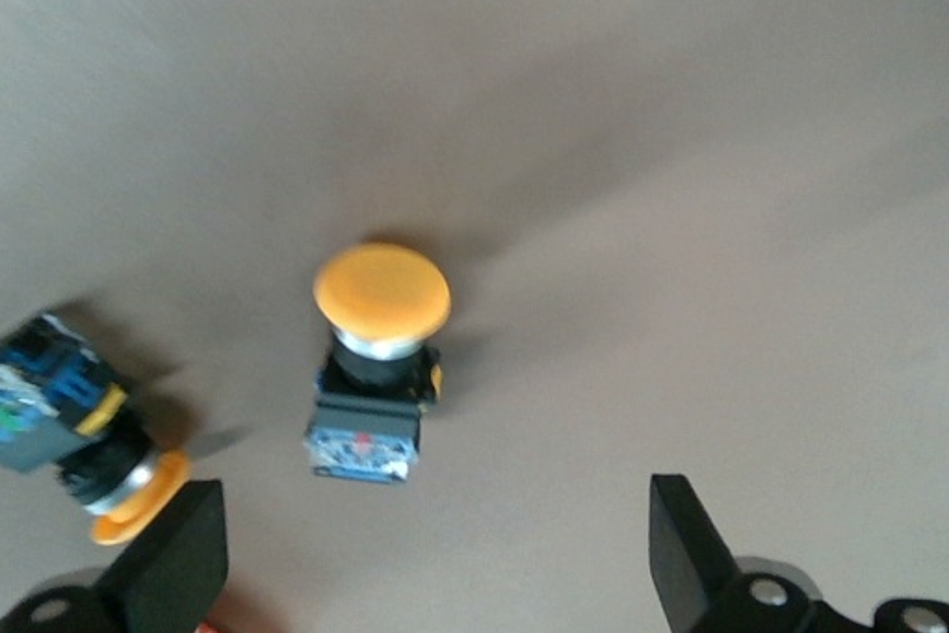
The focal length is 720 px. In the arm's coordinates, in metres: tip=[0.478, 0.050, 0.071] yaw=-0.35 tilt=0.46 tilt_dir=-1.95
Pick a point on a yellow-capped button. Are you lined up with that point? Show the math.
Yellow-capped button: at (379, 292)
Spot straight below the gripper: (456, 283)
Offset right in the image ~ -0.021 m
Offset up in the image ~ 0.014 m
Image right, in the arm's axes = (cos(yaw), sin(yaw)) = (cos(-0.35), sin(-0.35)) = (0.939, -0.343)
Image up, in the arm's axes = (-sin(yaw), cos(yaw)) = (0.343, 0.939)
Move = offset right * image right + offset up * image up = -0.021 * (0.939, -0.343) + 0.014 * (0.343, 0.939) = (-0.015, 0.020) m
Goal = tip + move = (0.478, 0.050) + (-0.015, 0.020) = (0.463, 0.070) m
Distance to move = sqrt((-0.015)**2 + 0.020**2) = 0.025 m
Lined up (within 0.02 m)? 0.025 >= 0.02, so no
